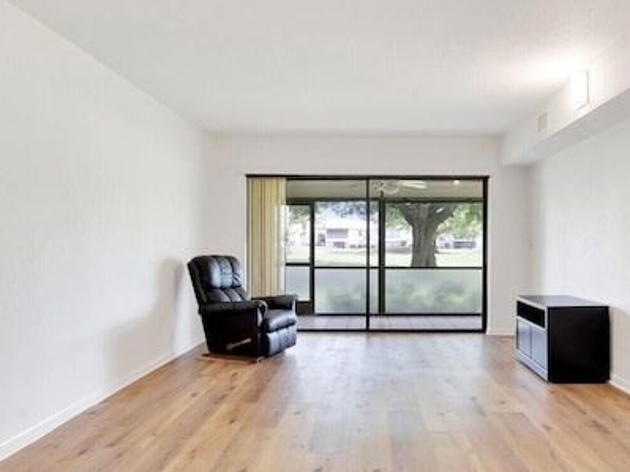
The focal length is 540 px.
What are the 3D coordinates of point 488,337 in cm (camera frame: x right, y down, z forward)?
(203, 117, 623)

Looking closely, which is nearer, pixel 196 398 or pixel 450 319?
pixel 196 398

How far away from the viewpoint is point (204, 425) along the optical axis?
3425 millimetres

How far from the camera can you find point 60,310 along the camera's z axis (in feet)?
11.5

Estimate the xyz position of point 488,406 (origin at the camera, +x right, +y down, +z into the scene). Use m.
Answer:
(1.17, 1.14, 3.63)

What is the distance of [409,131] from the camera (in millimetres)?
5951

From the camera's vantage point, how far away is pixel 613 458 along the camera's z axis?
2706mm

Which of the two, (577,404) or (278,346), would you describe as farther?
(278,346)

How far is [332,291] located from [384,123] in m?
2.80

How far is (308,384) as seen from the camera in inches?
170

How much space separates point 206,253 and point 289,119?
6.53 ft

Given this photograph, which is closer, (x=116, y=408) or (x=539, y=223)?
(x=116, y=408)

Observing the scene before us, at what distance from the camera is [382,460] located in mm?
2806

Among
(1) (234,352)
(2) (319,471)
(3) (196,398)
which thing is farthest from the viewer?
(1) (234,352)

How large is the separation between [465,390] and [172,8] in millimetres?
3201

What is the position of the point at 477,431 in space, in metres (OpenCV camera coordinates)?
(0.95, 1.14, 3.16)

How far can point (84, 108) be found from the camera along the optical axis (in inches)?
147

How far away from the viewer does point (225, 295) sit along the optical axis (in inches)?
219

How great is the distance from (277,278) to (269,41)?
4.31 m

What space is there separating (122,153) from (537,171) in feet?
14.3

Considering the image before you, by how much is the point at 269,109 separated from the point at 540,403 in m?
3.34

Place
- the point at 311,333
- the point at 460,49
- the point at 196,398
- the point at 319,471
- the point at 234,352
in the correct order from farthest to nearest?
the point at 311,333 > the point at 234,352 > the point at 196,398 > the point at 460,49 > the point at 319,471

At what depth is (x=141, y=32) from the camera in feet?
10.5
